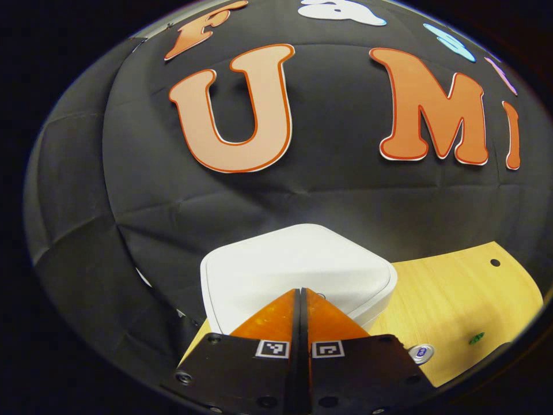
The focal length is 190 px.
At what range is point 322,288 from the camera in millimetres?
184

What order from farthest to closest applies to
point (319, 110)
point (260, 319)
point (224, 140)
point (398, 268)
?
point (398, 268) → point (224, 140) → point (319, 110) → point (260, 319)

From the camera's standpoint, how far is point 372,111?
0.958ft

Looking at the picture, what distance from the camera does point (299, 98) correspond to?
31.3 centimetres

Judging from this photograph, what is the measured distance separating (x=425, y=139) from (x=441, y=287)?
493 mm

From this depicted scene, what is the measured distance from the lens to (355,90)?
0.277 metres

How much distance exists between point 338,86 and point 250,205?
37.6cm

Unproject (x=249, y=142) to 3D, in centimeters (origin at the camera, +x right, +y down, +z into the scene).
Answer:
(-6.2, -16.2, 38.0)

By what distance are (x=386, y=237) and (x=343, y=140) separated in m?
0.328

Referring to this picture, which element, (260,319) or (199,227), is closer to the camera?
(260,319)

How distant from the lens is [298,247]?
0.919 ft

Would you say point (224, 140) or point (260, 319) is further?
point (224, 140)

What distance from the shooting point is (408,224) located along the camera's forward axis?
41.5cm

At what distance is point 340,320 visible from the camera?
0.083 meters

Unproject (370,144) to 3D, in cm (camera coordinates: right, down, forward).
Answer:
(19.4, -15.2, 33.3)

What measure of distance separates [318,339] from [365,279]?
0.142 meters

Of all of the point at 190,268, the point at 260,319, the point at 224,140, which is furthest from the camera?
the point at 190,268

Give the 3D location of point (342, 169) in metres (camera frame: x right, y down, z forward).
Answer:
(0.142, -0.095, 0.376)

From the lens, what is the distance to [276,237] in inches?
12.84

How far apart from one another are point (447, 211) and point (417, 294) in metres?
0.297

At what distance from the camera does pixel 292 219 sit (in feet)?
1.525

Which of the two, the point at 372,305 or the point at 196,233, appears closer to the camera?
the point at 372,305

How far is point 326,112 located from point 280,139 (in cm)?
11.5
